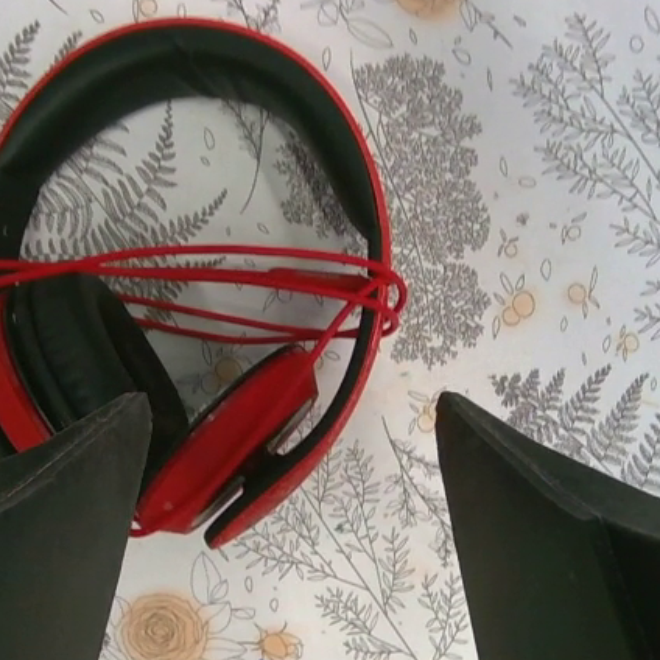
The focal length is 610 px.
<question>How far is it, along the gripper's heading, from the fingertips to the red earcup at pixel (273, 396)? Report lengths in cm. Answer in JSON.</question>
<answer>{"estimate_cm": 3.6}</answer>
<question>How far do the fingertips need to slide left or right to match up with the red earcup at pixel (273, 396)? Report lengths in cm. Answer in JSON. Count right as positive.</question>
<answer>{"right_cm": -0.7}</answer>
